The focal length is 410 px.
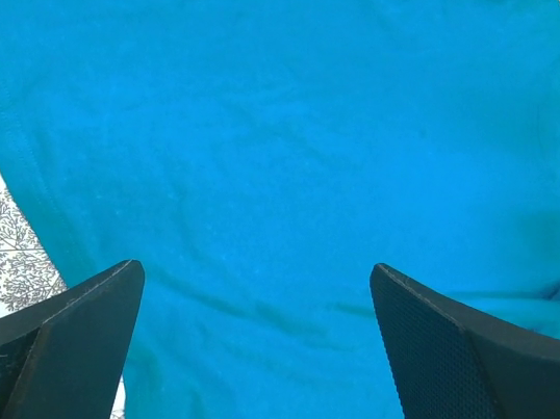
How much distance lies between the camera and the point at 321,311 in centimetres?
32.2

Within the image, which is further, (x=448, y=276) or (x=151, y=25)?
(x=448, y=276)

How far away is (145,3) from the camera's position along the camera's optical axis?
0.281m

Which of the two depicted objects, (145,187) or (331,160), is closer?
(145,187)

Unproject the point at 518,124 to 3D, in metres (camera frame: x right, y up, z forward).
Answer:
(0.254, 0.091, 0.449)

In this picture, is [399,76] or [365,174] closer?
[365,174]

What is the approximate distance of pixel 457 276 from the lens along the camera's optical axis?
0.391 meters

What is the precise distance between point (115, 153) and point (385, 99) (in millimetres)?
235

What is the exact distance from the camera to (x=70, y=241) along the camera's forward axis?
9.67 inches

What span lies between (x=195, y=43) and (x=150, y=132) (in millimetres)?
75

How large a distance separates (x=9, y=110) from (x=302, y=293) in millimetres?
233

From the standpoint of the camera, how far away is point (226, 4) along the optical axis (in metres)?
0.307

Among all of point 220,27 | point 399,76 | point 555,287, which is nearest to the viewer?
point 220,27

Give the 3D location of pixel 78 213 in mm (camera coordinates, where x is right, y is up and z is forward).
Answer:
(-127, -3, 249)

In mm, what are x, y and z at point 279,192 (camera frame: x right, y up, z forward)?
(-1, 13, 314)

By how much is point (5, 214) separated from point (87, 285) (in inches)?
6.46

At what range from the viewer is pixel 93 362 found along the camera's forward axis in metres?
0.104

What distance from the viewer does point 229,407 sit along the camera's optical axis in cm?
28.2

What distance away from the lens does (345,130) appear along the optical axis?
346 millimetres

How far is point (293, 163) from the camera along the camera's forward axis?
12.66 inches

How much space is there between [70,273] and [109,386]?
6.00 inches

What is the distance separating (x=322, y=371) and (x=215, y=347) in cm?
9.1

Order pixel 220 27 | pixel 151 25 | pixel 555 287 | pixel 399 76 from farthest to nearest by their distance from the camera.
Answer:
pixel 555 287
pixel 399 76
pixel 220 27
pixel 151 25
